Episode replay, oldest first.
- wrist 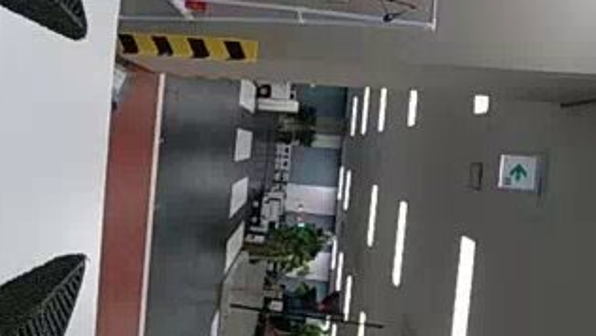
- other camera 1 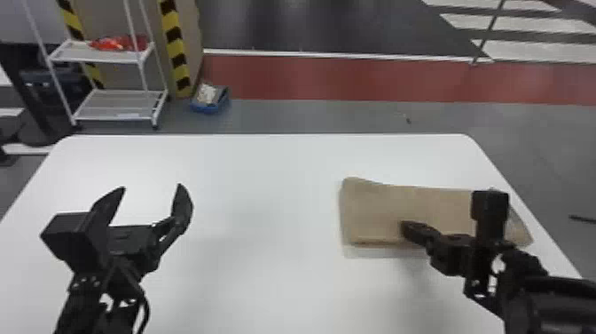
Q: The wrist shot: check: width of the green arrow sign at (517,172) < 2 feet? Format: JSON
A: {"estimate": true}
